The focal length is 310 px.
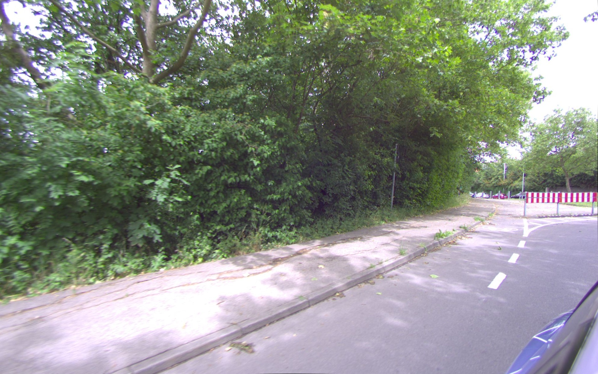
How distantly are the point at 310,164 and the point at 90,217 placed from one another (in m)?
5.90

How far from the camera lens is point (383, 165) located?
11.4 metres

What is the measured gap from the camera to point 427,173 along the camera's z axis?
14.0 m

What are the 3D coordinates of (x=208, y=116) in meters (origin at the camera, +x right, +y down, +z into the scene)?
(-1.67, -1.24, 5.94)

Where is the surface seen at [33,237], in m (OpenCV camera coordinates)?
(-3.42, 0.68, 4.04)

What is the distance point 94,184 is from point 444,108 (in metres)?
10.9

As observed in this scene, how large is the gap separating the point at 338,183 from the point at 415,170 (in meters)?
5.93

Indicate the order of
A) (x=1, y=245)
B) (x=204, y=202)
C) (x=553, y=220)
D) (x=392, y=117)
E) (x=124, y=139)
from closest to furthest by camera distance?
(x=1, y=245), (x=124, y=139), (x=204, y=202), (x=392, y=117), (x=553, y=220)

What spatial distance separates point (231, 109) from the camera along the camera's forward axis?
6206 mm

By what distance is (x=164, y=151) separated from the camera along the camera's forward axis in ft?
16.7

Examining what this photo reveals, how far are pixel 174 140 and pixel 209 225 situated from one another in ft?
5.57

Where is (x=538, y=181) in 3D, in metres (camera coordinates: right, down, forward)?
(48.71, -0.40, 61.77)

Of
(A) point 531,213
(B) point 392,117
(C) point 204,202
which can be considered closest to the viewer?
(C) point 204,202

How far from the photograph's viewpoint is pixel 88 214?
175 inches

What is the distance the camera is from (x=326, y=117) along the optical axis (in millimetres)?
9335

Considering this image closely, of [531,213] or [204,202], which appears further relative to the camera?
[531,213]

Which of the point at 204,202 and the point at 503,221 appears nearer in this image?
the point at 204,202

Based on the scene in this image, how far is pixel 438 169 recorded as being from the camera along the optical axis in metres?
15.1

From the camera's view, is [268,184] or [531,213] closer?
[268,184]

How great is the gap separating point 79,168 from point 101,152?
141 cm

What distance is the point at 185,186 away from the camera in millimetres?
5833

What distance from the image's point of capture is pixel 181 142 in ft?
16.6

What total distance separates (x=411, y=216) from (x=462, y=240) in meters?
3.80
